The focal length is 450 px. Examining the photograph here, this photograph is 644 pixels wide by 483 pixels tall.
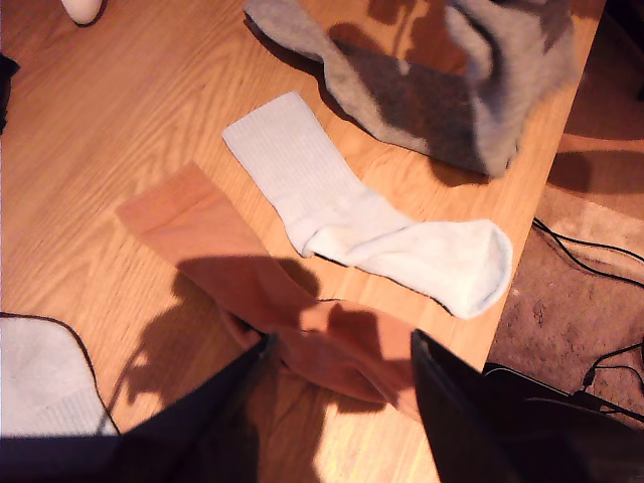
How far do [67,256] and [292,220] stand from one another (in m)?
0.16

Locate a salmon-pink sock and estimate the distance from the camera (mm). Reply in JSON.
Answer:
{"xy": [222, 253], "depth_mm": 301}

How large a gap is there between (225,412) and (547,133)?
36.4 centimetres

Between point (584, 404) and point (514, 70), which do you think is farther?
point (584, 404)

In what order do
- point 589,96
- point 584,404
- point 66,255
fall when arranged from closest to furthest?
point 66,255
point 584,404
point 589,96

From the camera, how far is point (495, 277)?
303mm

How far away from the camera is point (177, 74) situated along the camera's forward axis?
1.265 ft

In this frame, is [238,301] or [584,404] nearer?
[238,301]

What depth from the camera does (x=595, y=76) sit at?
4.412ft

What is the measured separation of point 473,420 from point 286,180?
0.914 feet

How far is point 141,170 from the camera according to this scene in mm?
353

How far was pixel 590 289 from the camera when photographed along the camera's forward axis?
43.00 inches

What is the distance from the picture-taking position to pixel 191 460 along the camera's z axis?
75 millimetres

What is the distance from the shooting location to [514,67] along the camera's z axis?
0.22 meters

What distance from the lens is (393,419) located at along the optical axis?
289 millimetres

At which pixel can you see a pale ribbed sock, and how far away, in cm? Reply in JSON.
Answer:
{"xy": [352, 222], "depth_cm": 33.3}

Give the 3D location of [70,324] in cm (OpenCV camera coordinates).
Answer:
(-17.5, 5.2, 31.0)

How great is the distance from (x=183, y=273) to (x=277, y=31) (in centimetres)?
20.8

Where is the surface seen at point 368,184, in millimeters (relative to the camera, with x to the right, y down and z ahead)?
(31, -48, 351)
